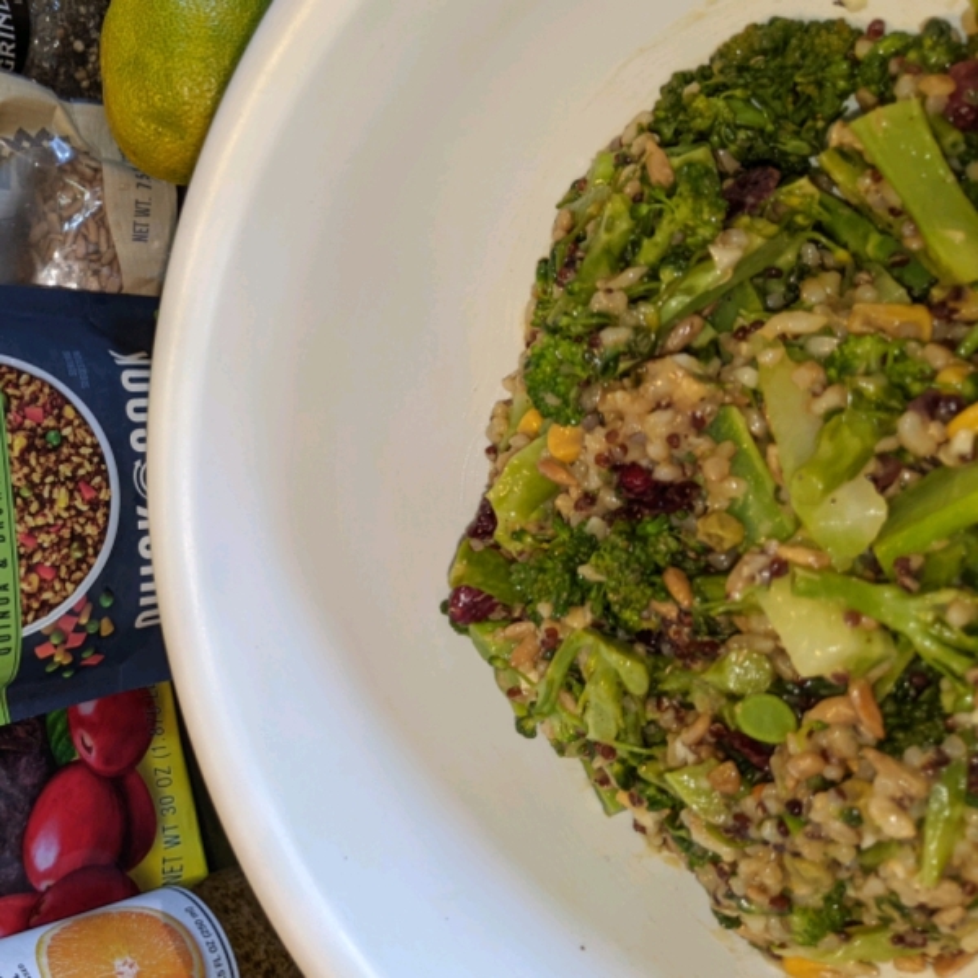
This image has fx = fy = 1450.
camera depth of the dried cranberry at (652, 493) (inches): 13
distance from camera to the broccoli floret at (765, 93) (inches): 13
viewer distance to the point at (556, 722) (inches): 14
sensor-to-chopped broccoli stem at (755, 478) distance (inches): 12
the point at (380, 44)/the point at (457, 330) farther from lens: point at (457, 330)
